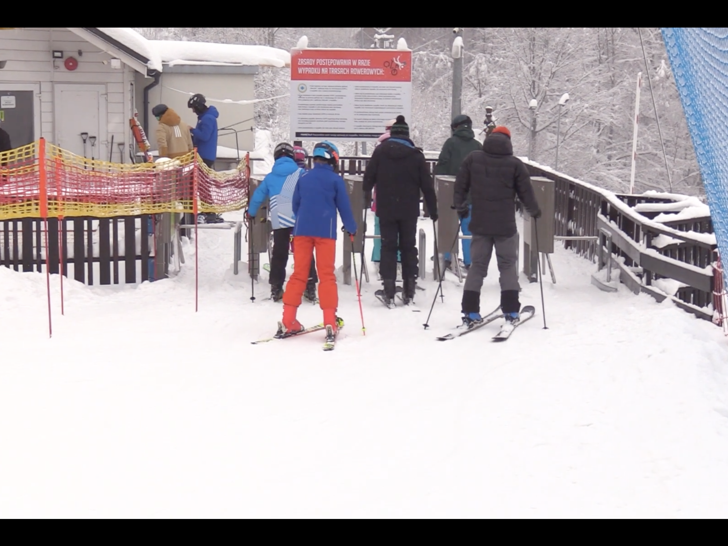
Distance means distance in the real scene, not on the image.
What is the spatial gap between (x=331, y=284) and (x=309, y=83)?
8506 millimetres

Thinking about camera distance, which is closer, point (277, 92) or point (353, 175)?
point (353, 175)

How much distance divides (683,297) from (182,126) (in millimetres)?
8386

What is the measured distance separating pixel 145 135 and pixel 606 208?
10.4m

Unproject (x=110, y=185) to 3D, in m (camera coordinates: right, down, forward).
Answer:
(-2.77, -0.96, 11.53)

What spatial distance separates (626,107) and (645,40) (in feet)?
9.07

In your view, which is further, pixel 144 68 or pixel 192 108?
pixel 144 68

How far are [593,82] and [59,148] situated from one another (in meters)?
33.6

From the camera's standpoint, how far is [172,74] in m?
22.3

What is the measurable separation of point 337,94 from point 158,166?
17.8ft

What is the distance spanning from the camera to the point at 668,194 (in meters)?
13.4

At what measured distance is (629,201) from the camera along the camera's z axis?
525 inches

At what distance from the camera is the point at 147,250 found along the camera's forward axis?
467 inches

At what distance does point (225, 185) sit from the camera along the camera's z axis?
13217 millimetres

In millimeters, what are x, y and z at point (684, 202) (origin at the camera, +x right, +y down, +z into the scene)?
(3703, -818, 12068)

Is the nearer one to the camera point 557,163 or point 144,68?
point 144,68

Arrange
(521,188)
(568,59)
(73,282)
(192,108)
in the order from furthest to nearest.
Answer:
(568,59), (192,108), (73,282), (521,188)

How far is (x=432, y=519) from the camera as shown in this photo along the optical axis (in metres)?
4.74

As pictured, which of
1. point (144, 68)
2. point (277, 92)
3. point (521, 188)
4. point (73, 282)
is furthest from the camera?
point (277, 92)

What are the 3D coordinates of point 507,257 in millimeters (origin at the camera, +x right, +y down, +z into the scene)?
(1269, -135, 9270)

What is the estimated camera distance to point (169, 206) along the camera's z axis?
1176cm

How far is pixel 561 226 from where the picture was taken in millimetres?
15012

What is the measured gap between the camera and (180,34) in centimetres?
5344
